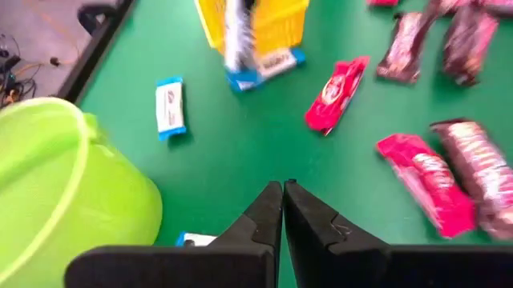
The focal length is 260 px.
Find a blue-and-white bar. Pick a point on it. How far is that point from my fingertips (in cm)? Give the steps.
Where the fingertips would meet: at (282, 192), depth ≈ 11.0 cm
Blue-and-white bar: at (169, 108), depth ≈ 30.7 cm
Ahead = object depth − fingertip depth = 30.7 − 11.0 = 19.7 cm
Right of the fingertips ≈ -11.6 cm
Down from the fingertips ≈ -6.5 cm
Total distance = √(ahead² + right² + down²) = √(19.7² + (-11.6)² + (-6.5)²) = 23.8 cm
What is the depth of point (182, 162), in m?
0.282
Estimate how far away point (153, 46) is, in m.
0.396
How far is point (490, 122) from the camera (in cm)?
22.0
